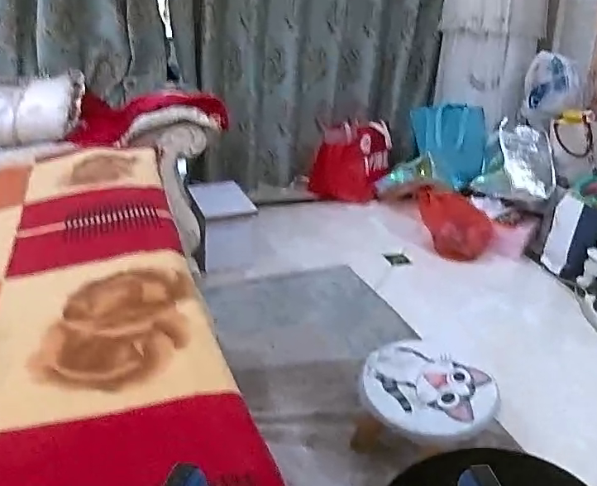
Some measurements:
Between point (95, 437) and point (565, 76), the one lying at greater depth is point (565, 76).
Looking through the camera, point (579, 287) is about 1.64 metres away.
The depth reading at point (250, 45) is 2.06 metres.
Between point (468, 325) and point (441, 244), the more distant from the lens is point (441, 244).
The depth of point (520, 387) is 1.16 metres.
